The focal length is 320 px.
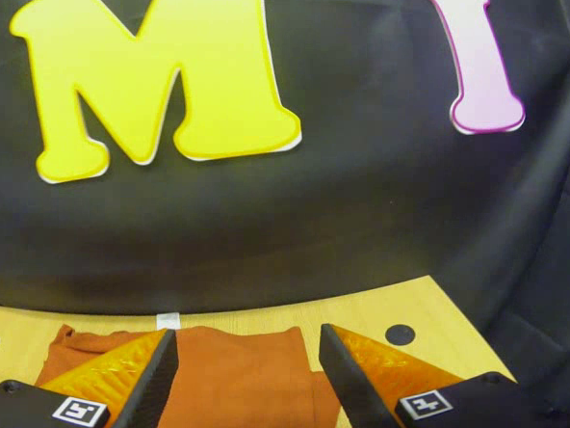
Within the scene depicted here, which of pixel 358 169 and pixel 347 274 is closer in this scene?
pixel 358 169

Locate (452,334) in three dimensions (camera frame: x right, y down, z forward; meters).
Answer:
(0.307, 0.245, 0.460)

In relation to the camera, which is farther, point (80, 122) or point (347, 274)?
point (347, 274)

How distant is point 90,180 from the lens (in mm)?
352

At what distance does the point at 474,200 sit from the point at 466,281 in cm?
24.7

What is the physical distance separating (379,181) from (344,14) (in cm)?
28.0

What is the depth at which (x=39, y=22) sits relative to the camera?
0.774 feet

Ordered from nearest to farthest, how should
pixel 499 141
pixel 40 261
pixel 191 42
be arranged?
pixel 191 42
pixel 40 261
pixel 499 141

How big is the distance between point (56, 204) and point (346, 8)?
1.708 ft

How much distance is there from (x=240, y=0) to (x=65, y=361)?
706 mm

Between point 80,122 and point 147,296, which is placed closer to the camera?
point 80,122

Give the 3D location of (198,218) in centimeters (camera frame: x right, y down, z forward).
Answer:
(-11.9, 0.8, 41.5)

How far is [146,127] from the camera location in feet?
1.10

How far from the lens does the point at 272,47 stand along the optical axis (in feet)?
1.09

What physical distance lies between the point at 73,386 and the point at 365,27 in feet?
1.64

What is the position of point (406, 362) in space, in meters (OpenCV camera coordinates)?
(0.050, 0.066, 0.102)

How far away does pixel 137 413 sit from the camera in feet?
0.23

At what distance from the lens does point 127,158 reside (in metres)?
0.35

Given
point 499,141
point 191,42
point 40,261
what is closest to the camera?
point 191,42

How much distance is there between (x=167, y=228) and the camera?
413mm

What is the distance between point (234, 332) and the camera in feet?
1.70

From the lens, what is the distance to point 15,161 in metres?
0.30

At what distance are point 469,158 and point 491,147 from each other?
6.4cm
